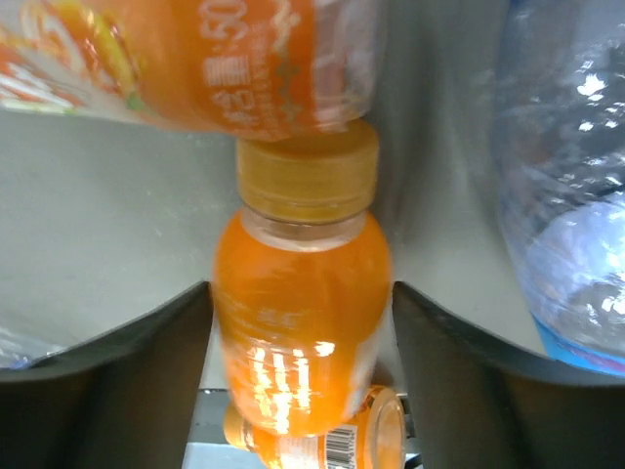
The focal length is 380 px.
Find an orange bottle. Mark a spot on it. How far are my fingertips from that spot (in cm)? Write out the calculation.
Where the fingertips would meet: at (302, 289), depth ≈ 14.9 cm
Orange bottle: at (303, 269), depth ≈ 10.7 cm
Forward = object depth - fingertip depth = 10.7 - 14.9 = -4.2 cm
Right of the fingertips ≈ 0.1 cm
Down from the fingertips ≈ -1.1 cm
Distance = √(forward² + right² + down²) = √((-4.2)² + 0.1² + (-1.1)²) = 4.3 cm
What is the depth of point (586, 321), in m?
0.096
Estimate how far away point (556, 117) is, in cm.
8.4
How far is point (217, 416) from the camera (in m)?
0.340
